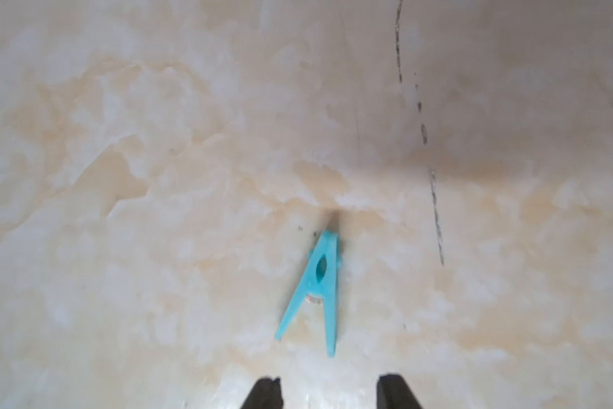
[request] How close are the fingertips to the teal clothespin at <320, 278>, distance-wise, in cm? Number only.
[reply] 7.0
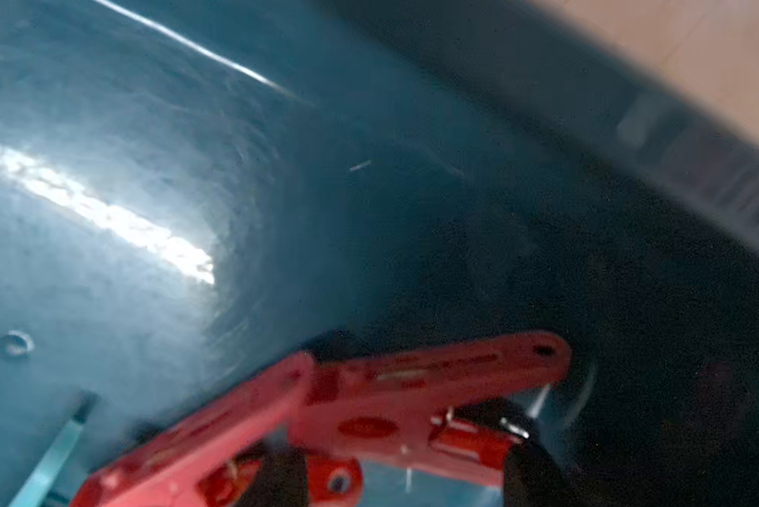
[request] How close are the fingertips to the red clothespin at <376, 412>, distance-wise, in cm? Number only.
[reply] 1.5
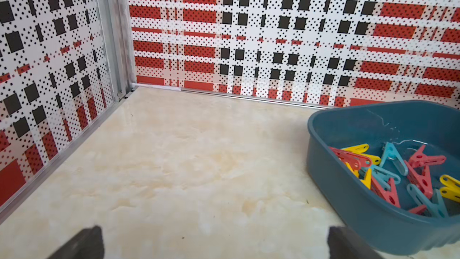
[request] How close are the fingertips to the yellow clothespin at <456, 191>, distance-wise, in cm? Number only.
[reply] 35.4
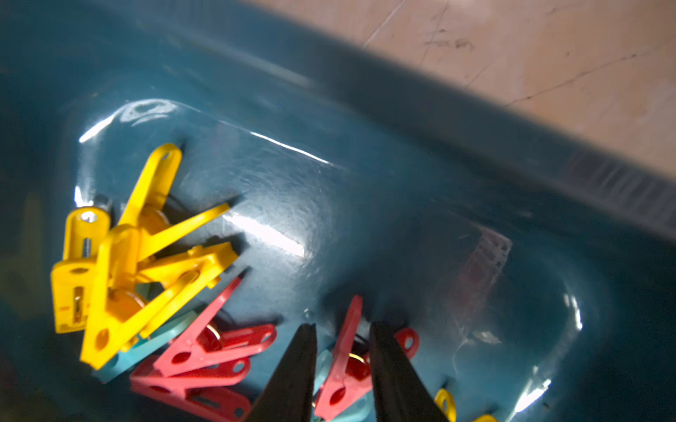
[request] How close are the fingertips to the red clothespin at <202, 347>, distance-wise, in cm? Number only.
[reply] 5.9
